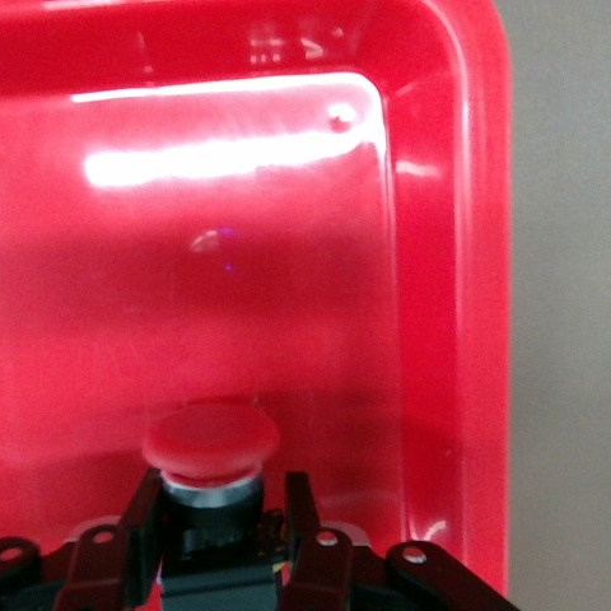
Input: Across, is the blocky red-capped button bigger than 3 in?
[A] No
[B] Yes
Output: A
